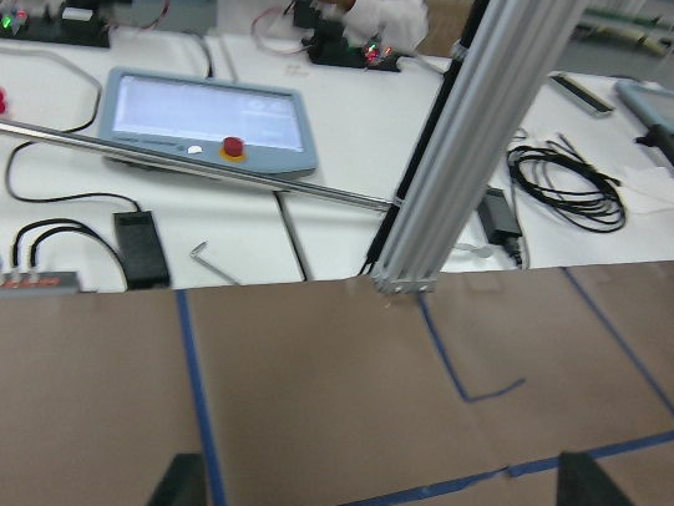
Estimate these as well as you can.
**Question:** At what distance from the camera does the point at 442,132 appear?
**Answer:** Approx. 480mm.

**Question:** how about the point at 460,214, is it farther than 800mm from the camera
**Answer:** No.

**Question:** the depth at the point at 102,254?
**Answer:** Approx. 566mm.

**Question:** Tell me the distance from the camera to the point at 650,340.
**Answer:** Approx. 626mm.

**Question:** The point at 227,214 and the point at 384,65: which of them is farther from the lens?
**Answer:** The point at 384,65.

